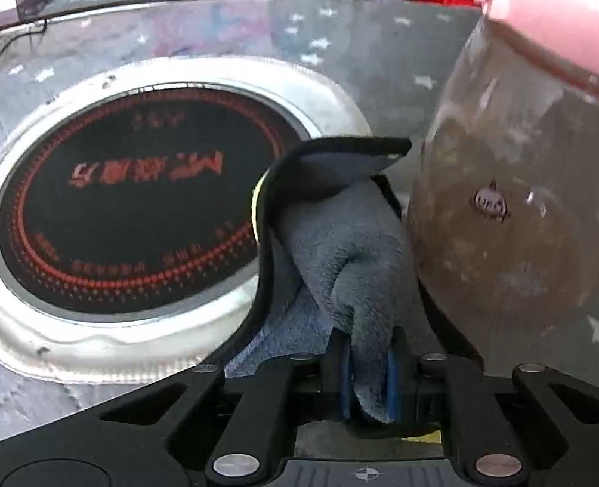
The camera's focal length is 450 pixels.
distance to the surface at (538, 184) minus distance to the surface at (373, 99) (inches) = -8.2
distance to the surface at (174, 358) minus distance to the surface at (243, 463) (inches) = 5.7
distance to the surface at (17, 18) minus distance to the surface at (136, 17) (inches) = 45.9
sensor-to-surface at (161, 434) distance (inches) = 2.7
